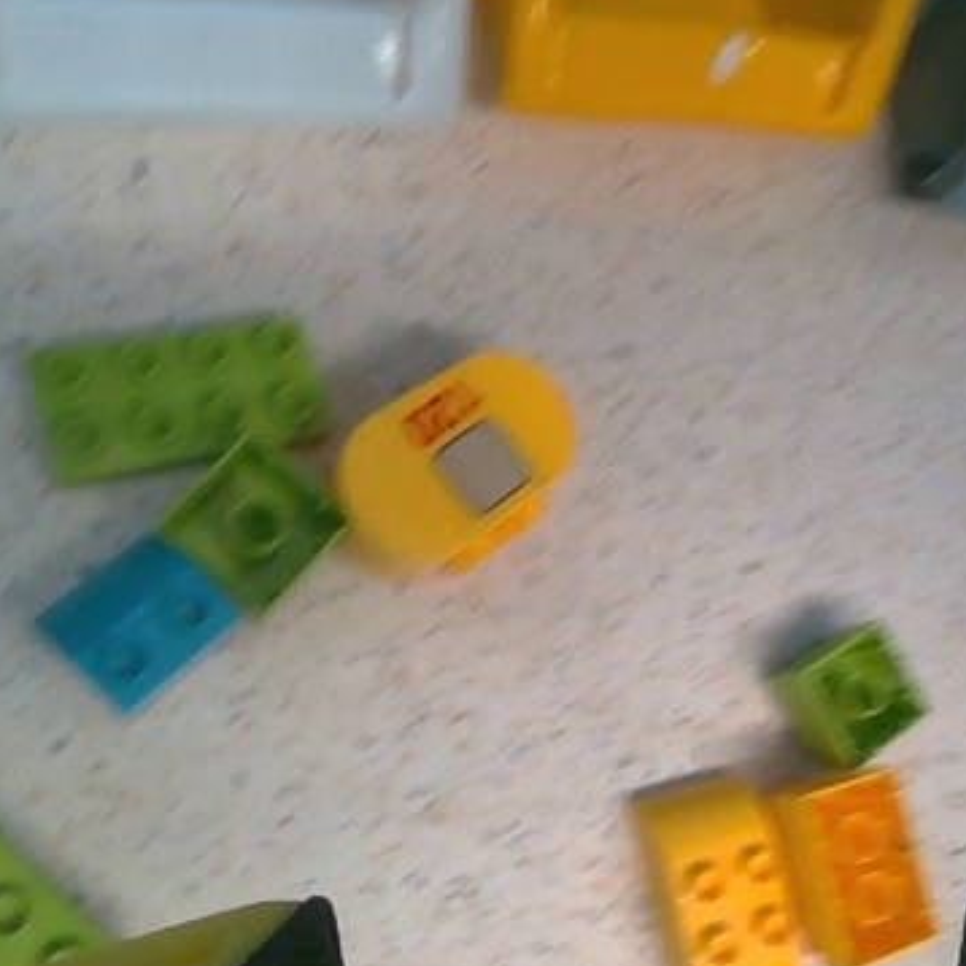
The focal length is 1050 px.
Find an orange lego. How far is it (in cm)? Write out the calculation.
Location: (721, 891)
Opposite edges: (658, 917), (785, 888)
Size in pixels = √((785 − 658)² + (917 − 888)²) = 130 px
Actual size ≈ 3.4 cm
Distance = focal length × actual size / size in pixels = 1050 × 3.4 / 130 = 27.5 cm
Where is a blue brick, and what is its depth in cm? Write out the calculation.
Location: (133, 627)
Opposite edges: (86, 673), (194, 564)
Size in pixels = √((194 − 86)² + (673 − 564)²) = 153 px
Actual size ≈ 3.1 cm
Distance = focal length × actual size / size in pixels = 1050 × 3.1 / 153 = 21.3 cm
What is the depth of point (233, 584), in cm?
23.6
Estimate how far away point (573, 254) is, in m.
0.311
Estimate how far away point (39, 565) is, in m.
0.240
